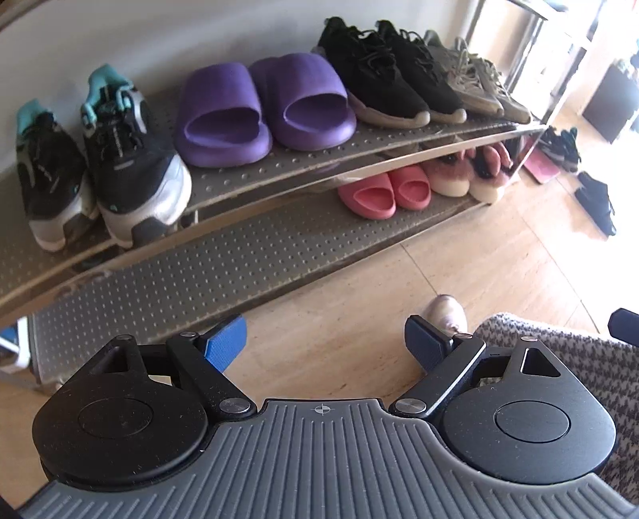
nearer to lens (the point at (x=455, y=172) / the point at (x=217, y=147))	point at (x=217, y=147)
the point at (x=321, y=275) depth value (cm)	54
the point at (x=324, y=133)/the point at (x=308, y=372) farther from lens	point at (x=308, y=372)
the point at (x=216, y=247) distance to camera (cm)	54
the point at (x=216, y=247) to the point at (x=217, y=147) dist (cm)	29
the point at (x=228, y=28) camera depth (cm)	36
